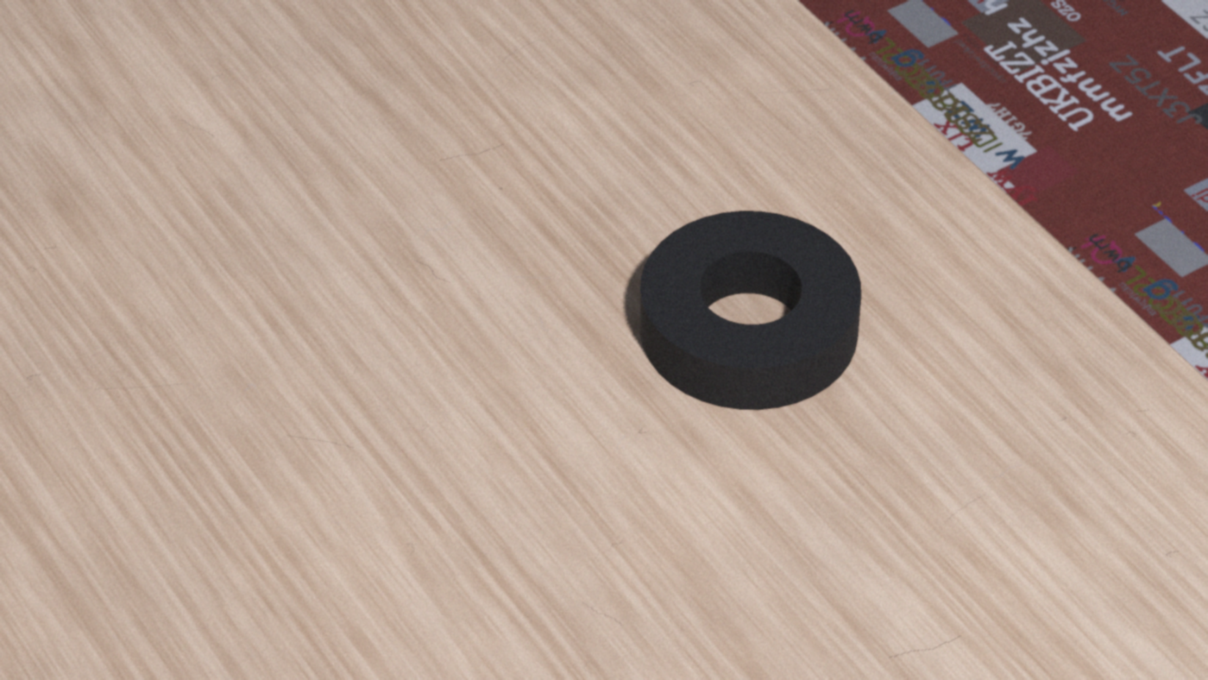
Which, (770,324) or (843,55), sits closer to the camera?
(770,324)

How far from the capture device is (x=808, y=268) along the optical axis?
966 mm

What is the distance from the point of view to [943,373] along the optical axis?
3.153 feet

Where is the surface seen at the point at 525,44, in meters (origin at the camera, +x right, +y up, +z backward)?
(-0.027, 0.103, -1.070)

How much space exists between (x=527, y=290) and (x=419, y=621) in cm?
13.8

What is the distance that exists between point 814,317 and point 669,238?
0.056 meters

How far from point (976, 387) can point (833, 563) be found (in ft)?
0.279

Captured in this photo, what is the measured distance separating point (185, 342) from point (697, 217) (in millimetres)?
172

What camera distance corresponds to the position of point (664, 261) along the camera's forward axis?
3.178 ft

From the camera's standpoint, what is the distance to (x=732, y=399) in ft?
3.110

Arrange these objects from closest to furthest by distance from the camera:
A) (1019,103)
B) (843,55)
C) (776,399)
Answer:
(776,399)
(843,55)
(1019,103)

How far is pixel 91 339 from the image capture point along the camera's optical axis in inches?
38.29

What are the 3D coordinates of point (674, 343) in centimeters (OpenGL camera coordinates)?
(2.2, -0.1, -94.4)

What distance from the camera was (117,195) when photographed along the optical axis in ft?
3.340

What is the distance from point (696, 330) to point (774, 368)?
0.028 m

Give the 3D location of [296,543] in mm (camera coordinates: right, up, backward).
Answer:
(-91, -60, -914)

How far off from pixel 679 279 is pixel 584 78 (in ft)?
0.399

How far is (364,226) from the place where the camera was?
1.007 meters

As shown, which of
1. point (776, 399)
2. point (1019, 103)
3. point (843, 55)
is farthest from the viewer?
point (1019, 103)

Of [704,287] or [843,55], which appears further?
[843,55]

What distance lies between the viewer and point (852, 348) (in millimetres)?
960

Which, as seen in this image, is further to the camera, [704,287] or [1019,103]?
[1019,103]

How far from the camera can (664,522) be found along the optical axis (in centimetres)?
91.9
